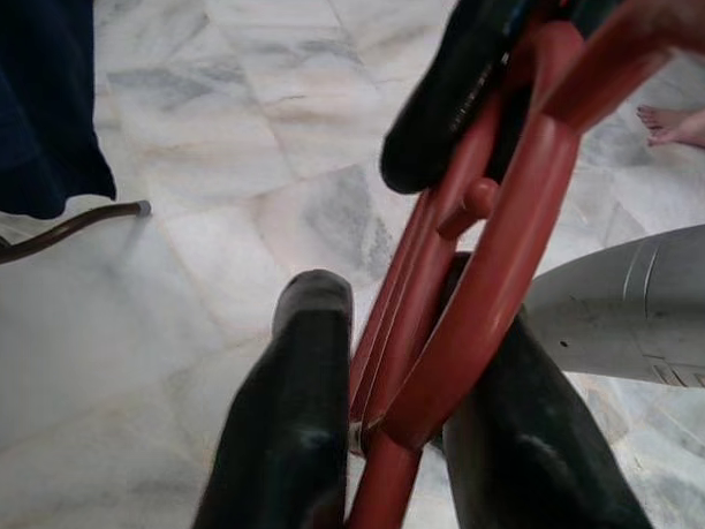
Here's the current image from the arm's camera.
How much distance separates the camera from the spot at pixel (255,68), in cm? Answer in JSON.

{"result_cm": 103.6}

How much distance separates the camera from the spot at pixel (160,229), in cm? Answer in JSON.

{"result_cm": 83.9}

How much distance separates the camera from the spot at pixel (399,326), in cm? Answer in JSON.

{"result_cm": 7.8}

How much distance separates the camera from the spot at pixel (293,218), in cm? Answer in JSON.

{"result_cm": 89.1}

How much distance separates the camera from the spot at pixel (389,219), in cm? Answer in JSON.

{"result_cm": 92.7}

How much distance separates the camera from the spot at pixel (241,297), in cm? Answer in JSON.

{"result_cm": 80.9}

